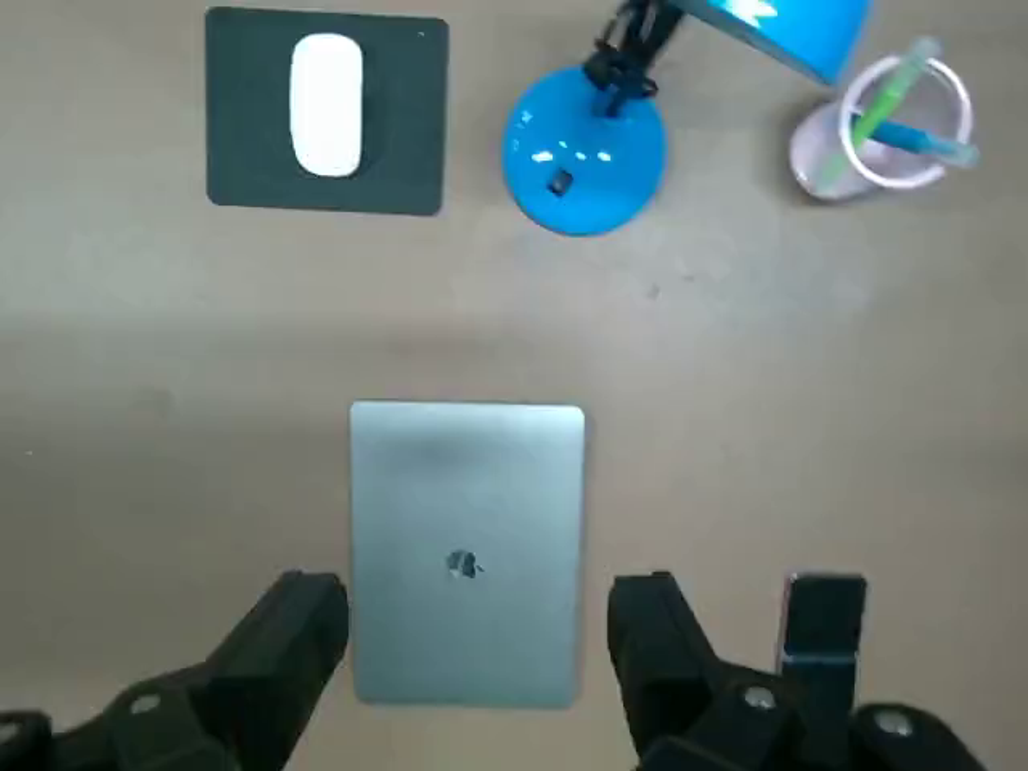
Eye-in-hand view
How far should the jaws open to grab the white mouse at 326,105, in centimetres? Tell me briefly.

The width of the white mouse at 326,105 is 5.9 centimetres.

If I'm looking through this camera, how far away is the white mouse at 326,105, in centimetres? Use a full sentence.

Relative to the camera, the white mouse at 326,105 sits at a depth of 50.6 centimetres.

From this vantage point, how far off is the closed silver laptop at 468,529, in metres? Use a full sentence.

Looking through the camera, the closed silver laptop at 468,529 is about 0.578 metres away.

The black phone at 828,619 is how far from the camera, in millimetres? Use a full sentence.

The z-distance from the camera to the black phone at 828,619 is 587 millimetres.

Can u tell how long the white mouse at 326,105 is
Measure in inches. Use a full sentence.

The estimate for the length of the white mouse at 326,105 is 4.4 inches.

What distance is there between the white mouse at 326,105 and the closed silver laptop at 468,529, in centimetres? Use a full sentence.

A string stretched from the white mouse at 326,105 to the closed silver laptop at 468,529 would measure 38.6 centimetres.

